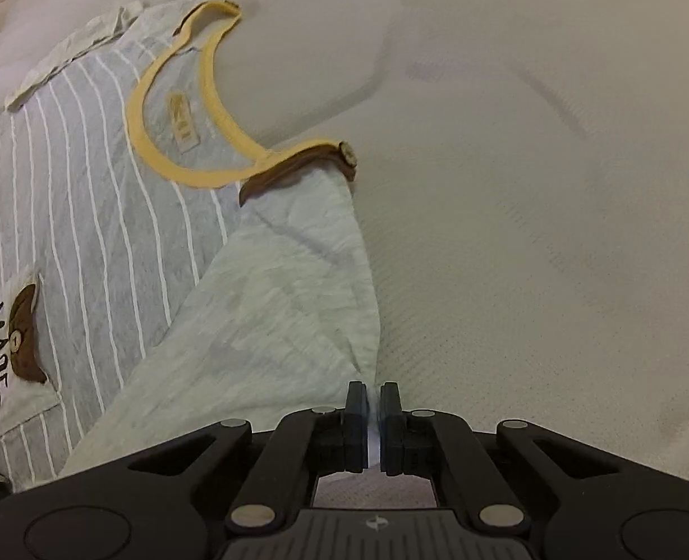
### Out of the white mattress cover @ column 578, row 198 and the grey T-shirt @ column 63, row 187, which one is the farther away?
That's the grey T-shirt.

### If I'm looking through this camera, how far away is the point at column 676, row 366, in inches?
Maybe 5.3 inches.

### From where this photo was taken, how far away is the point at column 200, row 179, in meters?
Somewhere near 0.202 meters.

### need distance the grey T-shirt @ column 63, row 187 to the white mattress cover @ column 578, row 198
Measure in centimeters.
Straight line: 29.3 centimeters.

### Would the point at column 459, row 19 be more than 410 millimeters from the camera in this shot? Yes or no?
No

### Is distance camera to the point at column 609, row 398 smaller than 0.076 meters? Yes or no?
No

